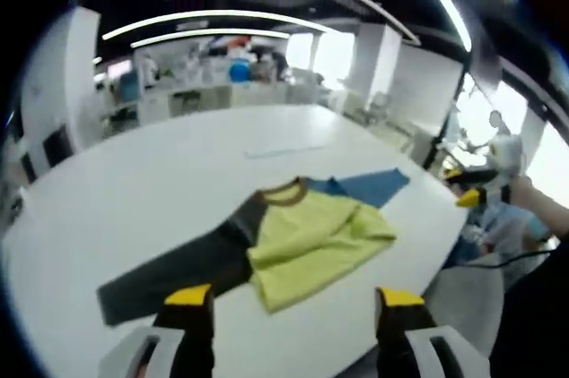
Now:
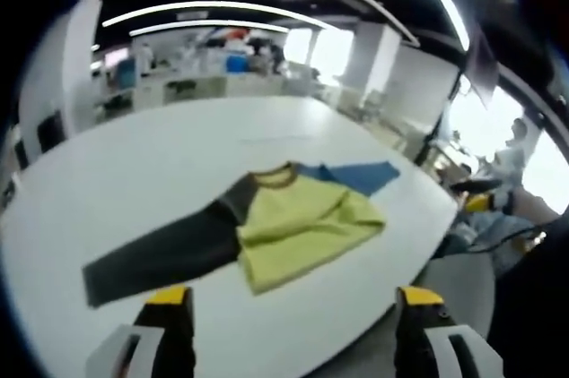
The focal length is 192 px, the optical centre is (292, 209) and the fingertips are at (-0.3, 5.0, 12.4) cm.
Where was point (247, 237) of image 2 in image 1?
[258, 258]
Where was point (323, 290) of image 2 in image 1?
[335, 307]
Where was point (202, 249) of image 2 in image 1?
[215, 271]
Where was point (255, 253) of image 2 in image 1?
[267, 274]
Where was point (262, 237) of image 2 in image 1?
[273, 258]
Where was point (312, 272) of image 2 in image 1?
[324, 290]
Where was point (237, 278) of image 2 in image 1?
[251, 298]
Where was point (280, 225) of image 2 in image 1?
[291, 244]
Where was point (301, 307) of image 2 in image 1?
[313, 325]
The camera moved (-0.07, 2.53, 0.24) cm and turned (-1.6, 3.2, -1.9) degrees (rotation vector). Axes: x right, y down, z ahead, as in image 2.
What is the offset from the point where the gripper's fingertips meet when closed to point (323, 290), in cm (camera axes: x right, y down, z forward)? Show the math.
In image 1: (335, 307)
Lens distortion: too large to triangulate
Estimated depth ≈ 28.3 cm
Right of the camera ≈ 4.9 cm
Down from the camera ≈ 12.9 cm
From the fingertips = (right, down, depth) - fingertips = (4.9, 12.9, 28.3) - (-0.3, 5.0, 12.4) = (5.2, 7.9, 15.9) cm
Between the fingers? no
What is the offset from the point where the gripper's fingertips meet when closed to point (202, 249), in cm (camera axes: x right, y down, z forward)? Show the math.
In image 1: (215, 271)
Lens distortion: too large to triangulate
Estimated depth ≈ 28.2 cm
Right of the camera ≈ -14.7 cm
Down from the camera ≈ 6.4 cm
From the fingertips = (right, down, depth) - fingertips = (-14.7, 6.4, 28.2) - (-0.3, 5.0, 12.4) = (-14.4, 1.4, 15.8) cm
Between the fingers? no
